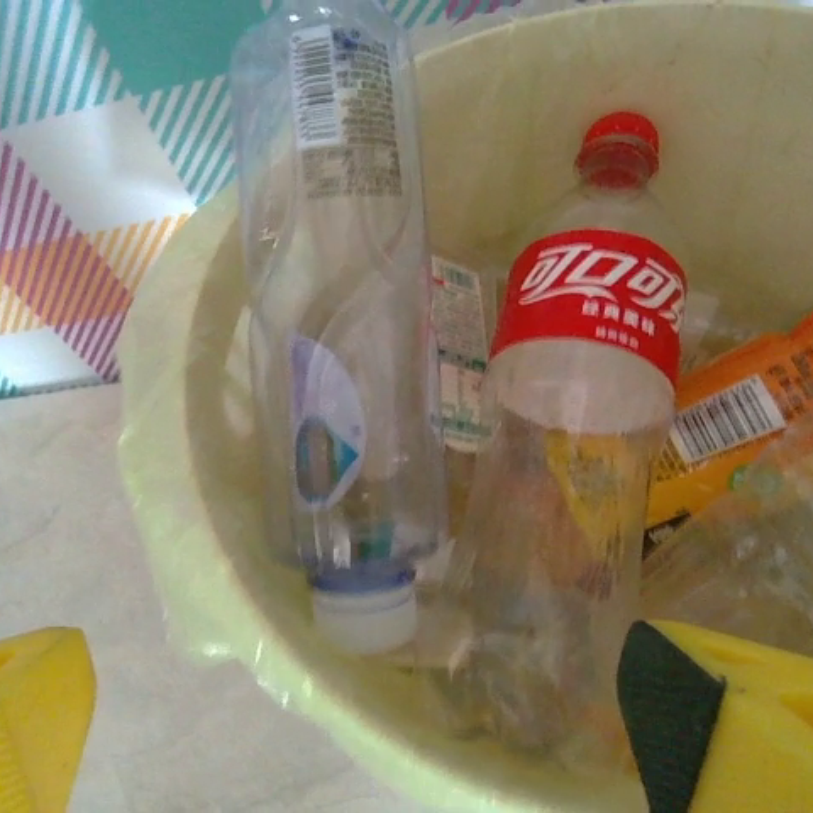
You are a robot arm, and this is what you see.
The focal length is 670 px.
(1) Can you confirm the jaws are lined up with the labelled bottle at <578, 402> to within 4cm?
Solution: No
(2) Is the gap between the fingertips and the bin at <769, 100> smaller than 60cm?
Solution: Yes
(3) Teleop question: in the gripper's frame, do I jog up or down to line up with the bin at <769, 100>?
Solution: up
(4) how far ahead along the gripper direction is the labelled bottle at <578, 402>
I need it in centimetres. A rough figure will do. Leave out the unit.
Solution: 12
